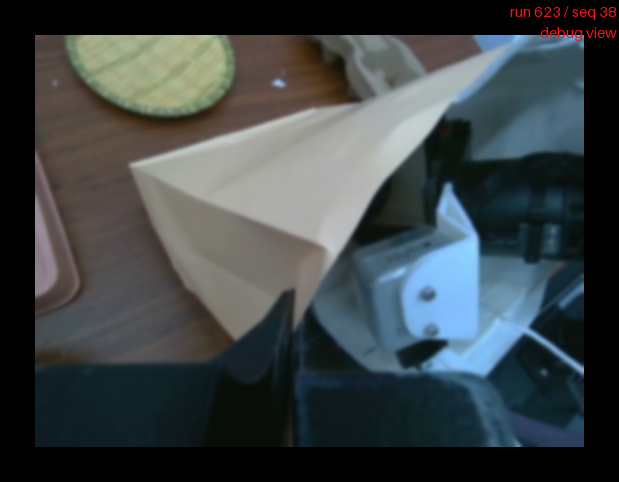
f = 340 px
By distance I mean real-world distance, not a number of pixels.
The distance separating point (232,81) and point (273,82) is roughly 2.6 inches.
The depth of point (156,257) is 13.6 inches.
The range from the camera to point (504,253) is 7.0 inches.
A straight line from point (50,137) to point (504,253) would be 16.8 inches long.
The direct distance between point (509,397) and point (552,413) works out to 2.8 inches.
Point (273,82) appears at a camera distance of 18.1 inches.
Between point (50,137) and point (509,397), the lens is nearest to point (50,137).
